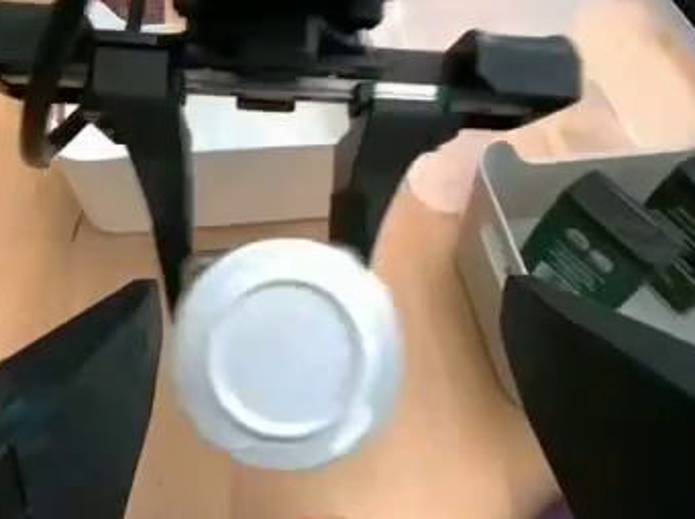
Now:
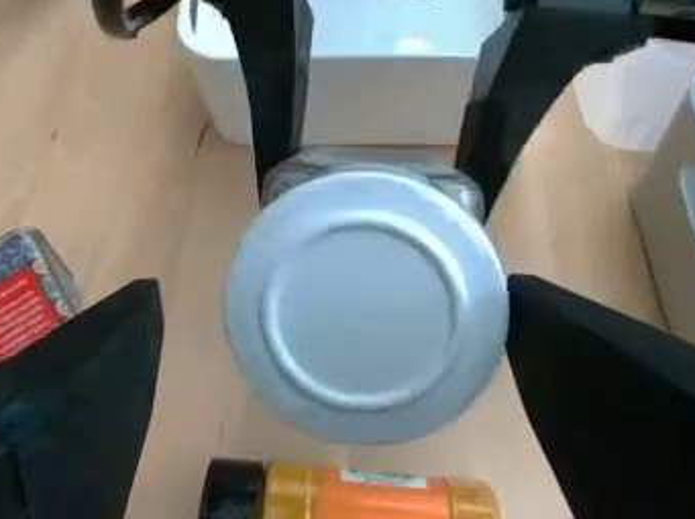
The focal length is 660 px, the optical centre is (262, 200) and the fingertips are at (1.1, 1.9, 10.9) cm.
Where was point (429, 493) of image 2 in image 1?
out of view
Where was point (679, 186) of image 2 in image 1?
[482, 239]
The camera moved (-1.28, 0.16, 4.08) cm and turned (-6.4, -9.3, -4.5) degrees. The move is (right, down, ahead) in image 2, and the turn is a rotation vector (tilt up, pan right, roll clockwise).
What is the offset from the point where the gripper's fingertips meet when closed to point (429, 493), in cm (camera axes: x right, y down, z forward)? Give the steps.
Match in image 1: out of view, so can't triangulate
Estimated depth ≈ 24.6 cm
Right of the camera = (x − centre x) × depth / focal length = (429 − 262) × 24.6 / 660 = 6.2 cm
Down from the camera = (y − centre y) × depth / focal length = (493 − 200) × 24.6 / 660 = 10.9 cm
From the fingertips = (right, down, depth) − fingertips = (6.2, 10.9, 24.6) − (1.1, 1.9, 10.9) = (5.1, 9.0, 13.7) cm
Between the fingers? no
